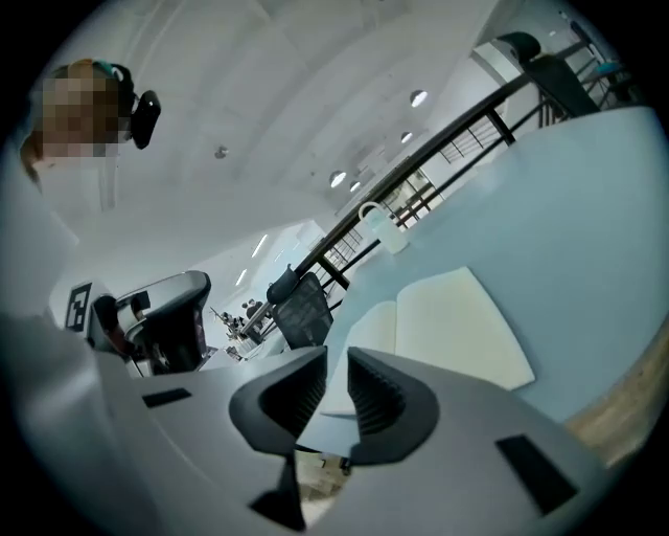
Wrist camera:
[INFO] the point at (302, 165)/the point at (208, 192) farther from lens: The point at (302, 165).
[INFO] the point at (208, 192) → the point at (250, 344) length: 2.8 meters.
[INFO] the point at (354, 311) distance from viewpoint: 0.5 meters.
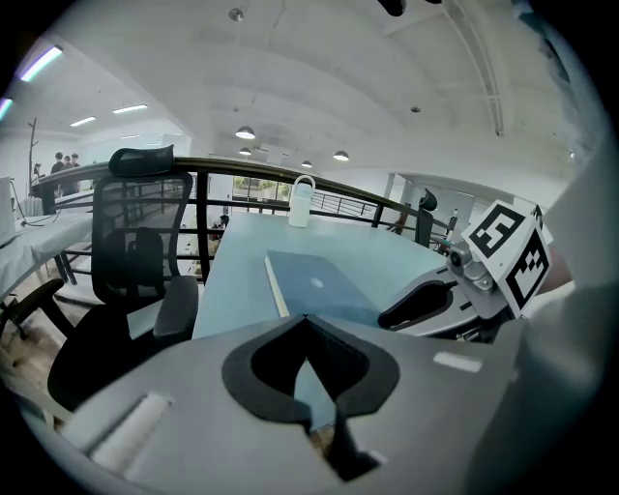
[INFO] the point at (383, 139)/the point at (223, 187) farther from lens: The point at (223, 187).
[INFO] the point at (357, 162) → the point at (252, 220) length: 5.6 meters.
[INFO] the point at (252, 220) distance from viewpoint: 0.6 meters.
